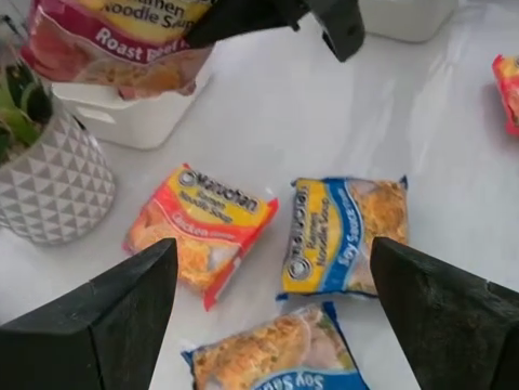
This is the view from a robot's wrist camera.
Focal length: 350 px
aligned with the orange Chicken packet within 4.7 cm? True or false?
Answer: False.
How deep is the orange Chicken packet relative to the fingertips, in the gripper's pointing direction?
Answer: Around 21.6 cm.
